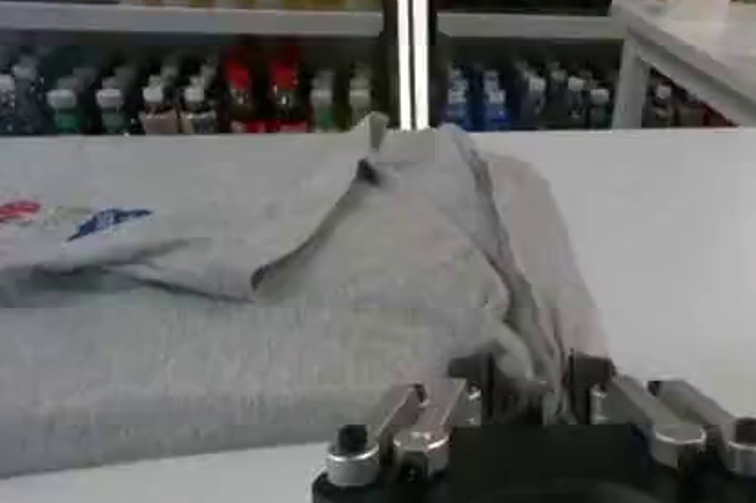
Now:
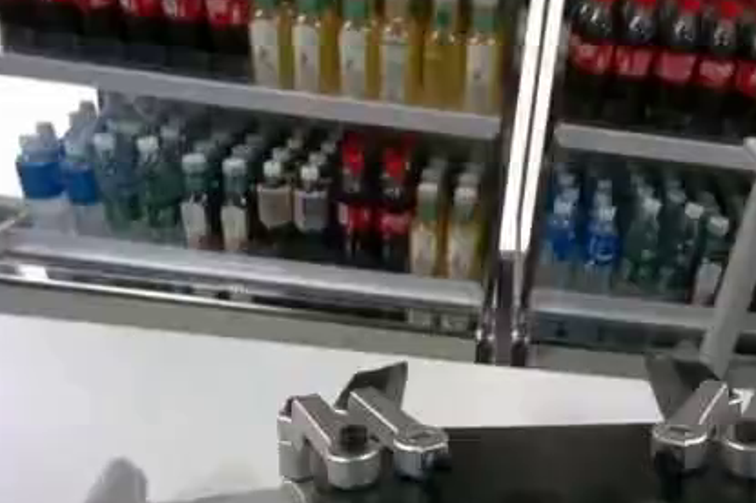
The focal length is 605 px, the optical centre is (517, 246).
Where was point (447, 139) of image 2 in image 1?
[331, 43]
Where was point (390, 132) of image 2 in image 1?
[272, 44]
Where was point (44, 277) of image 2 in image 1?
out of view
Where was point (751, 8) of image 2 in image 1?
out of view
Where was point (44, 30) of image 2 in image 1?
out of view
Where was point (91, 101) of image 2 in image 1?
out of view
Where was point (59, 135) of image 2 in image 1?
out of view
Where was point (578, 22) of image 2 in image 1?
out of view
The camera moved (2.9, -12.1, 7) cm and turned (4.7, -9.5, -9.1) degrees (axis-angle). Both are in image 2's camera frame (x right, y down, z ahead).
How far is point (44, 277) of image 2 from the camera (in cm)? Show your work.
Same point in image 1: out of view, so can't triangulate
Estimated depth ≈ 111.1 cm
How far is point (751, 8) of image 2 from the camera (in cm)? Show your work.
Same point in image 1: out of view, so can't triangulate
Estimated depth ≈ 103.5 cm
